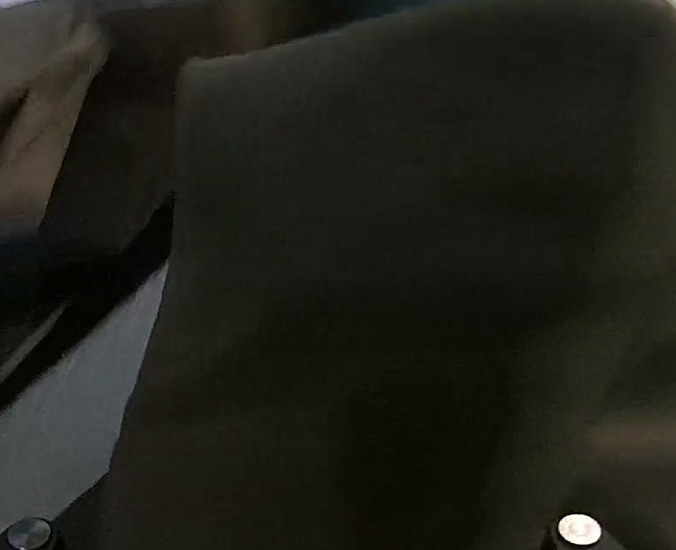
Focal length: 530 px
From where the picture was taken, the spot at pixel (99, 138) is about 305 mm away.
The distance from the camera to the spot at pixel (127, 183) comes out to 288 mm.
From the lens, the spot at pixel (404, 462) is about 79 mm away.
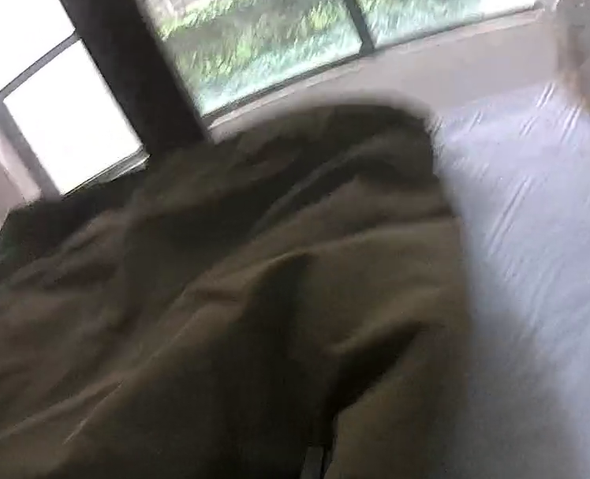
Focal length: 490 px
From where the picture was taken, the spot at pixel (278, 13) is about 1655 mm away.
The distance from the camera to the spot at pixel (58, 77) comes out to 1711 mm.
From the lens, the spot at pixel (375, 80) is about 1654 mm away.
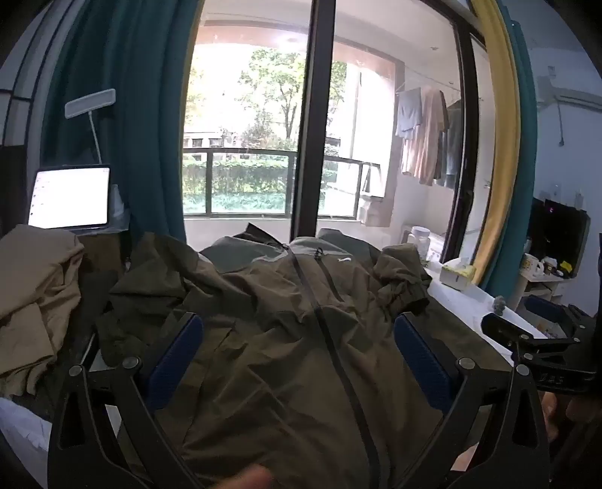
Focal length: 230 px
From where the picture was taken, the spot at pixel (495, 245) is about 741 mm away.
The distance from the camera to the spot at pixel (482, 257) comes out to 796 mm.
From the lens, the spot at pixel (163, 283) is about 350 mm away.
